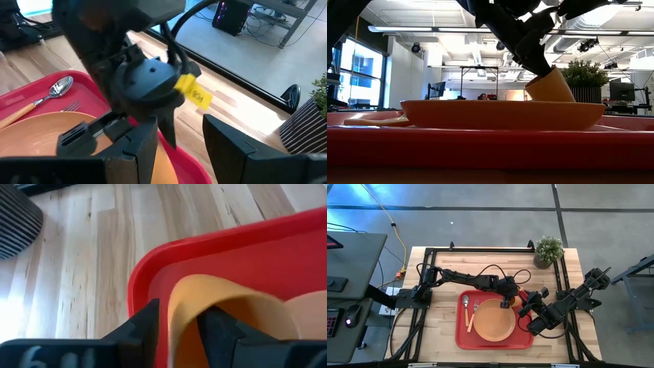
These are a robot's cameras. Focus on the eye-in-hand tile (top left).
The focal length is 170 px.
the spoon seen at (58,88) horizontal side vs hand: Left
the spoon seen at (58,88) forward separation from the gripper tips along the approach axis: 27.8 centimetres
